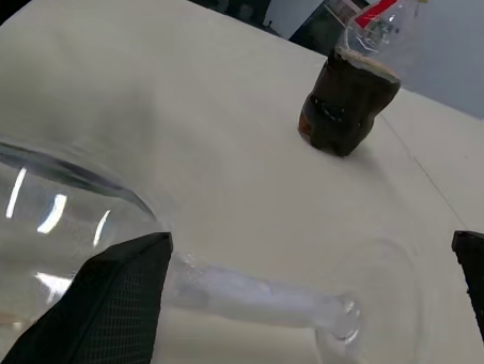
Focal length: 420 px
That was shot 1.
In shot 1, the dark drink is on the right.
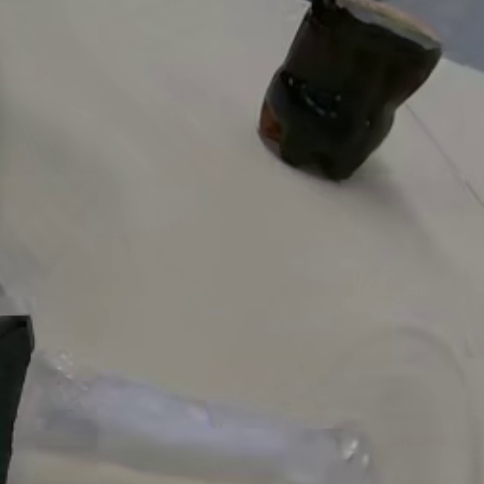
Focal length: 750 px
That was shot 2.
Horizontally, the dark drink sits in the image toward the right.
